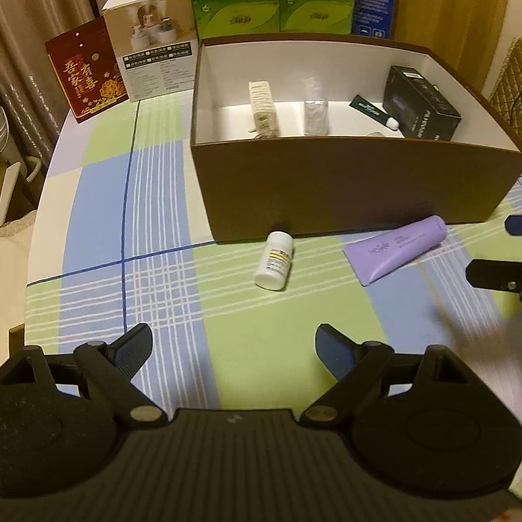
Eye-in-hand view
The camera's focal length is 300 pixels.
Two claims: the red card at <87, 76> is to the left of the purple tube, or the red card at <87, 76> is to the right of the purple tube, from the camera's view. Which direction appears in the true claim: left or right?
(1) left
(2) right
1
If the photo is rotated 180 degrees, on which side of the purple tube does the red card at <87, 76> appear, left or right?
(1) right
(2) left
1
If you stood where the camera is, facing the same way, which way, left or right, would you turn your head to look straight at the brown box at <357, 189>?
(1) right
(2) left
1
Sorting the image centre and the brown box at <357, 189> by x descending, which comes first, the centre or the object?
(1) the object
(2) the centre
1
